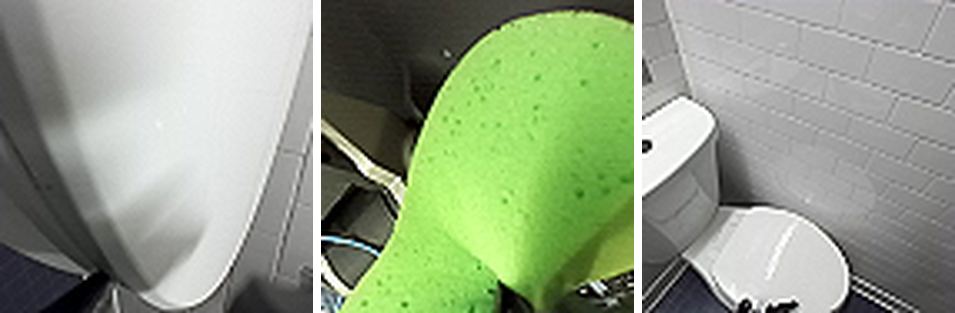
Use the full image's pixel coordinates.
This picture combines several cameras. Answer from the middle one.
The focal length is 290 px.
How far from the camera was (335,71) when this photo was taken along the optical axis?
39.2 cm

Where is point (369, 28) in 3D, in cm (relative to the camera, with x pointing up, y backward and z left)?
(14.9, -33.6, 12.6)

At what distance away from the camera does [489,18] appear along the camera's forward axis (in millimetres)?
260

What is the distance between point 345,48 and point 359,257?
26.2 cm

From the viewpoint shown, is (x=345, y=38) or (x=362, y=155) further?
(x=345, y=38)

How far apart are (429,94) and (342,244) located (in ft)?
0.558

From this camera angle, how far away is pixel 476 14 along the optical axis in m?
0.264

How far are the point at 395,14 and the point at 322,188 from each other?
18.8 centimetres

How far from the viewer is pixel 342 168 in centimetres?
22.9

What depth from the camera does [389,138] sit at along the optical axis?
0.256 meters

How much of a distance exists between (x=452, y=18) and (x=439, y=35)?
2.1 centimetres

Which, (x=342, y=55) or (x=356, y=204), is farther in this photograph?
(x=342, y=55)

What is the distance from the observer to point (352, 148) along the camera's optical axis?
231mm

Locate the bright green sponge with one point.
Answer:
[552, 157]

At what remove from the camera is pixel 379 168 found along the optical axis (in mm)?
231

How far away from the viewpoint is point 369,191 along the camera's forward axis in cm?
25.5

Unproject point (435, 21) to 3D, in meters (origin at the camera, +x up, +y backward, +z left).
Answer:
(0.131, -0.282, 0.040)

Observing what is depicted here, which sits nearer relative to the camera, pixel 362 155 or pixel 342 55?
pixel 362 155
